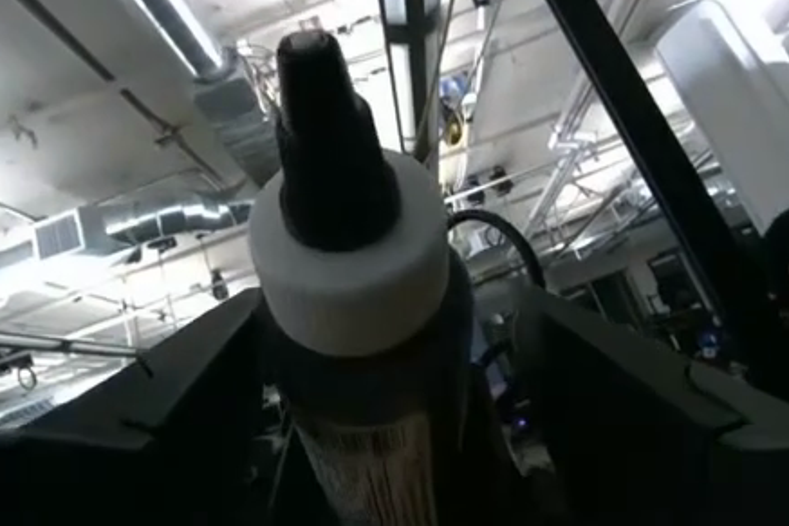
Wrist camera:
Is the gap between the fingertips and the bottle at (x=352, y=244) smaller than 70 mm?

Yes.

